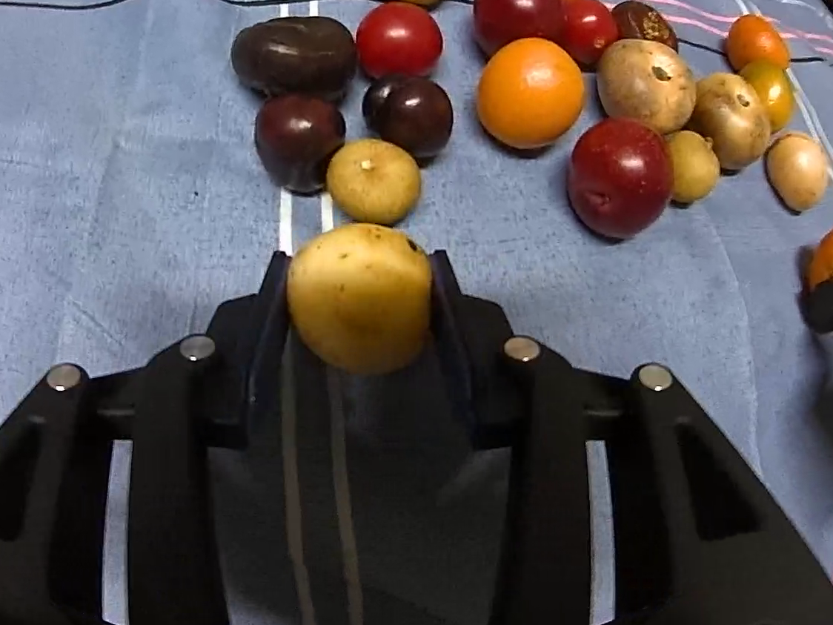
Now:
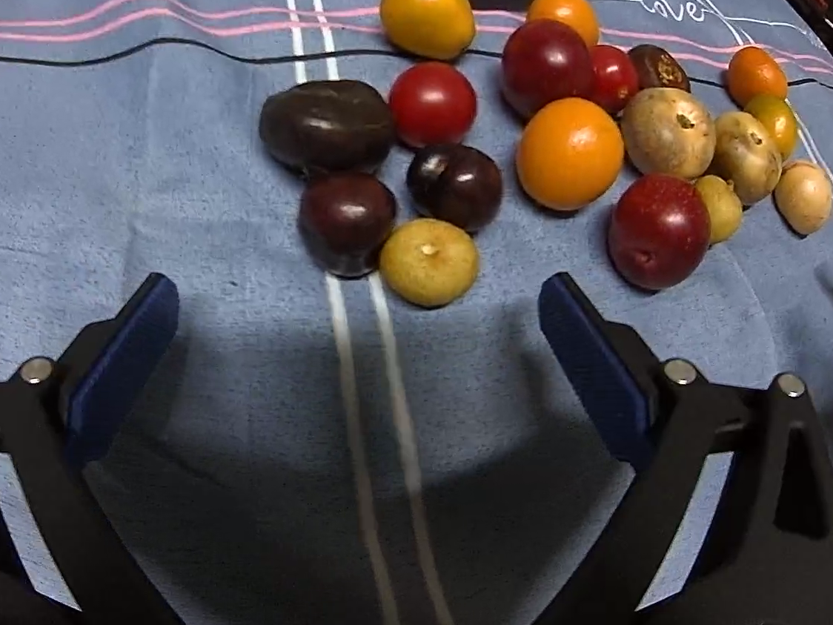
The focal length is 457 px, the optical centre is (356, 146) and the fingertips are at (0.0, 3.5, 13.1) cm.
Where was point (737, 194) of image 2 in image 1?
[715, 153]
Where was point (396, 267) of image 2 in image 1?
[336, 180]
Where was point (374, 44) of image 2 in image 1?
out of view
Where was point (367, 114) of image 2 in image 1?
[325, 43]
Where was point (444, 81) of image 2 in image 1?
[409, 20]
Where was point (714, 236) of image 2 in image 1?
[682, 189]
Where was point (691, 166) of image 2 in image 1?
[665, 118]
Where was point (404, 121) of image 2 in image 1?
[366, 55]
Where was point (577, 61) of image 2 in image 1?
[545, 6]
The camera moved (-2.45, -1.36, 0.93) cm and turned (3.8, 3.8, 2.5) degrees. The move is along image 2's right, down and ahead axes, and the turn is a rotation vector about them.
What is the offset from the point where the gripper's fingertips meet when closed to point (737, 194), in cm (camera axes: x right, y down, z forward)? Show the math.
In image 1: (715, 153)
Lens distortion: too large to triangulate
Depth by eye ≈ 15.1 cm
Right of the camera ≈ 17.1 cm
Down from the camera ≈ 2.2 cm
From the fingertips = (right, down, depth) - fingertips = (17.1, 2.2, 15.1) - (0.0, 3.5, 13.1) = (17.1, -1.3, 2.0) cm
Between the fingers? no
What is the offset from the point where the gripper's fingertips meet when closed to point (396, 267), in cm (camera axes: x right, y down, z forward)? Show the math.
In image 1: (336, 180)
Lens distortion: small
Without the rotation = (336, 180) rotated by (-3.8, -3.8, -2.5) degrees = (307, 212)
Shift in x = 307 - 396 = -89 px
Pixels from centre = 307 - 356 = -49 px
Depth = (focal length × move right - pixels from centre × move ahead) / shift = (457 × (-2.45) - (-49) × 0.93) / (-89) = (-1119.65 - (-45.57)) / (-89) = -1074.08 / (-89) = 12.1 cm
Right of the camera = (x - centre x) × depth / focal length = (396 - 356) × 12.1 / 457 = 1.1 cm
Down from the camera = (y - centre y) × depth / focal length = (267 - 146) × 12.1 / 457 = 3.2 cm
From the fingertips = (right, down, depth) - fingertips = (1.1, 3.2, 12.1) - (0.0, 3.5, 13.1) = (1.1, -0.3, -1.0) cm
Between the fingers? yes
